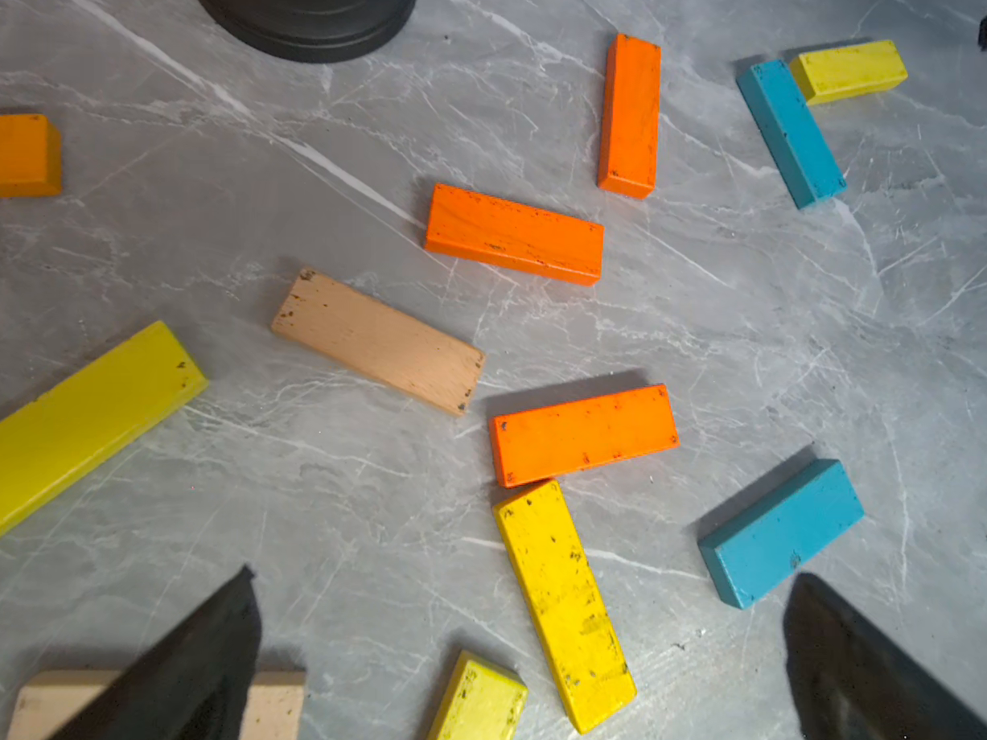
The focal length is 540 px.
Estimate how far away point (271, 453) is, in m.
0.226
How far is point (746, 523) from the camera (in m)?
0.266
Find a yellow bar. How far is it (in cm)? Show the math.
Position in the image: (15, 466)
Edges: (33, 401), (83, 475)
Size in the image = √((83 - 33)² + (475 - 401)²) = 89 px
Real size ≈ 3.1 cm
Depth = focal length × real size / size in the image = 540 × 3.1 / 89 = 18.8 cm
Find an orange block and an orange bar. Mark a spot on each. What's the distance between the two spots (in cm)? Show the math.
Orange block: at (482, 229), depth ≈ 26.2 cm
Orange bar: at (632, 95), depth ≈ 30.7 cm
Offset in the image plane ≈ 11.2 cm
Depth offset = 30.7 - 26.2 = 4.5 cm
Total distance = √(offset in the image plane² + depth offset²) = √(11.2² + 4.5²) = 12.1 cm
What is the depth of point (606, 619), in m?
0.234
